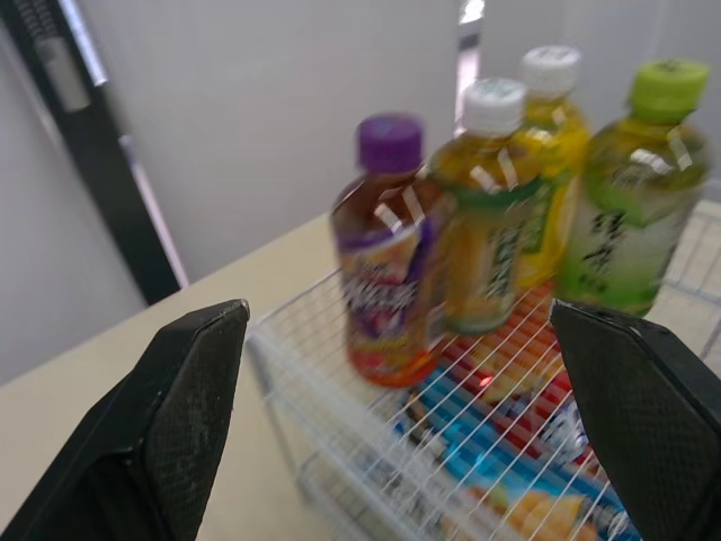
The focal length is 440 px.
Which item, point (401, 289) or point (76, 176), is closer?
point (401, 289)

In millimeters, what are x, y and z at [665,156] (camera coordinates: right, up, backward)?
(147, 57, -214)

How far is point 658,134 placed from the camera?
0.216 m

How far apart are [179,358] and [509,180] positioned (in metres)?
0.193

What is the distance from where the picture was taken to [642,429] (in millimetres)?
71

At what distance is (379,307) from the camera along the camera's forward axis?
221 mm

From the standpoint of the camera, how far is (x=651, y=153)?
0.713 ft

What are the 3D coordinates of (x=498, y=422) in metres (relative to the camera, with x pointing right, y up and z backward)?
(0.088, -0.099, -0.289)

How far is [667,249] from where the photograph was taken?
0.795 feet

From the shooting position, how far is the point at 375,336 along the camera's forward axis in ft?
0.774

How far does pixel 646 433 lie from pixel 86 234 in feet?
2.345

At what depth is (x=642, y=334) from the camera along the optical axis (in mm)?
75

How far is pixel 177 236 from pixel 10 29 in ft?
1.078

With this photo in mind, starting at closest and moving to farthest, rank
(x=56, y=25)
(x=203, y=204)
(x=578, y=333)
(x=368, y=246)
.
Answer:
(x=578, y=333), (x=368, y=246), (x=56, y=25), (x=203, y=204)

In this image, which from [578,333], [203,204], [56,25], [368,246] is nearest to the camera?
[578,333]

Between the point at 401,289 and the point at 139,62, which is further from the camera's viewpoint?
the point at 139,62

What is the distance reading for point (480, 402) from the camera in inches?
11.78

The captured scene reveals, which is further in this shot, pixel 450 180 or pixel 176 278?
pixel 176 278

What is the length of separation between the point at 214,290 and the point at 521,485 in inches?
18.51

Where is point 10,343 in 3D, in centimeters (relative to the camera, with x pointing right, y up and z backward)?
(-49.5, -10.0, -60.9)

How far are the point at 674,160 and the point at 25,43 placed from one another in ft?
1.964

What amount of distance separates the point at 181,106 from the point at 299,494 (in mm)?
534

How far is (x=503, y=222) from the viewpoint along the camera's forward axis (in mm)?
231
